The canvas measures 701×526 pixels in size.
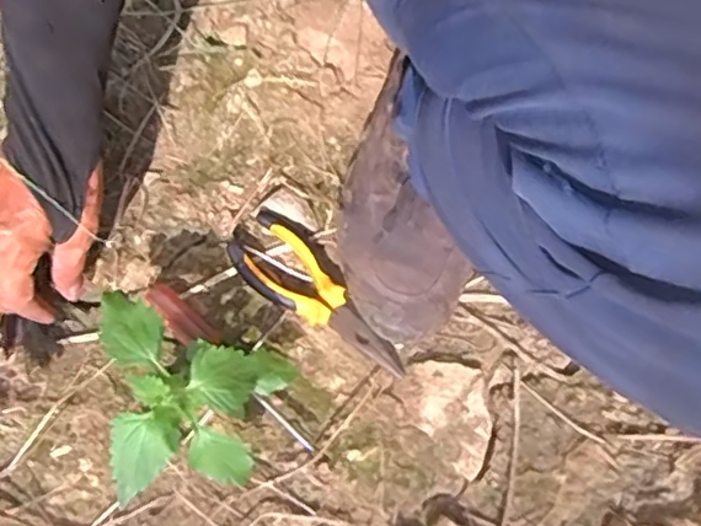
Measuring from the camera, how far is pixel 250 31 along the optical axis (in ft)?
1.97

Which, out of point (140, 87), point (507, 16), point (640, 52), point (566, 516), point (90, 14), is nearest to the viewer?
point (640, 52)

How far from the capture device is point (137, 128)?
57.7cm

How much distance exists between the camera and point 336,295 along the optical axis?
0.52m

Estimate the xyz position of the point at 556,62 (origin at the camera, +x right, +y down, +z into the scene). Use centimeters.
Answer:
(5.6, -5.5, 18.9)

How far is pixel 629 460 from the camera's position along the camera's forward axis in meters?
0.49

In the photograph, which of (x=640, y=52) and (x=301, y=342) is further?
(x=301, y=342)

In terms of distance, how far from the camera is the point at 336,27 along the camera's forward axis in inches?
23.58

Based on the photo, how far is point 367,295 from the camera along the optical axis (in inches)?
20.03

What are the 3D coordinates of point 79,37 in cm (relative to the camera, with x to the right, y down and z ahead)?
(-15.8, -13.1, 40.1)

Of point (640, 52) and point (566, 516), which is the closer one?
point (640, 52)

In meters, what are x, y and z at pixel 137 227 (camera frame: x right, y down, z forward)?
(-0.166, -0.027, 0.537)

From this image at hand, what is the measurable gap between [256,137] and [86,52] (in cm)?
18.2

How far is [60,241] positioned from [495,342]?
1.031 feet

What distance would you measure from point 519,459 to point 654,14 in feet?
1.25

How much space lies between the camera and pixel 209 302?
0.53 metres

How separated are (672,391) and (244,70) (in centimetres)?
49.2

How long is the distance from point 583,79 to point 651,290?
58 mm

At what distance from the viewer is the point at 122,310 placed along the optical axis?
443 millimetres

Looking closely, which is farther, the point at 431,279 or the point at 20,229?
the point at 431,279

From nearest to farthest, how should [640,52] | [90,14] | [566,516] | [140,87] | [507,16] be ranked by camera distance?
[640,52]
[507,16]
[90,14]
[566,516]
[140,87]

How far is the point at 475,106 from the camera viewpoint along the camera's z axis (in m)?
0.23

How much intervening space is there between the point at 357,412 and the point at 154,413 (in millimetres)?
169
